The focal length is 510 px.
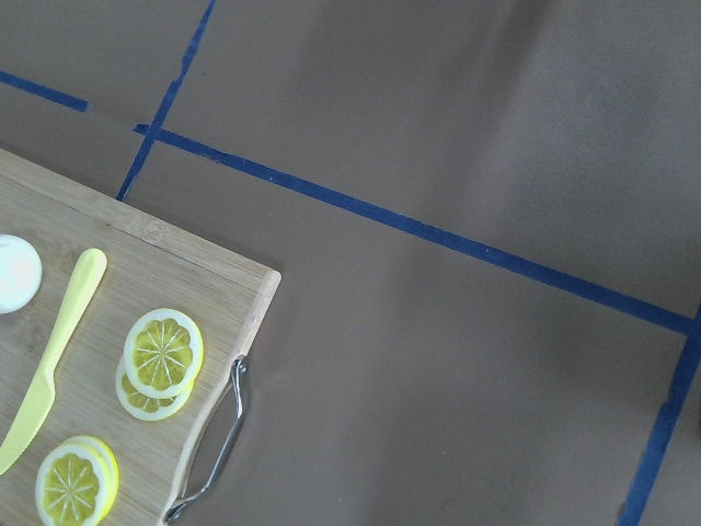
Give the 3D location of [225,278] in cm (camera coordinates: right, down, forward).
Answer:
(-8.8, 1.2, 35.0)

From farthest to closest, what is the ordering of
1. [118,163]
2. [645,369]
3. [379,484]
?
[118,163] → [379,484] → [645,369]

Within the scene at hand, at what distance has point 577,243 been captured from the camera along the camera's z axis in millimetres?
313

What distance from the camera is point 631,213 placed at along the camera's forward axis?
1.014 ft

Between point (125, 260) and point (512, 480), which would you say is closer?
point (512, 480)

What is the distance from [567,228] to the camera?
0.316 m

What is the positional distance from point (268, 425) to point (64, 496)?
0.489 ft

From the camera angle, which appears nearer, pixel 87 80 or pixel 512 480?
pixel 512 480

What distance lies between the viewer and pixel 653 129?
315 mm

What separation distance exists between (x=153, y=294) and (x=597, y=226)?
299 millimetres

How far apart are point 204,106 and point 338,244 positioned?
6.32 inches

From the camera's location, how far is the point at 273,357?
0.346 metres

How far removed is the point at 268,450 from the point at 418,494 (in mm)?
101

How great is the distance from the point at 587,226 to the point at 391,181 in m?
0.128

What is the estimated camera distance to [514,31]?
0.348 metres

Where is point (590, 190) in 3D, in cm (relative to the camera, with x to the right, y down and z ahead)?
(15.0, -4.5, 31.7)

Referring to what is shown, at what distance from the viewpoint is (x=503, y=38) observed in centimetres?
34.9

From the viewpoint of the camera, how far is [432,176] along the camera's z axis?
343 mm

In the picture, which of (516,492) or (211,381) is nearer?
(516,492)

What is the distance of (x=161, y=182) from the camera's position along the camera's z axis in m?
0.394

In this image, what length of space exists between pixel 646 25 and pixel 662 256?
0.153m

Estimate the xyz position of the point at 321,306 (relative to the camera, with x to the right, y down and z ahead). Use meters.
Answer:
(-0.021, 0.031, 0.345)

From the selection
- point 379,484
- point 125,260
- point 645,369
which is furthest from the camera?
point 125,260
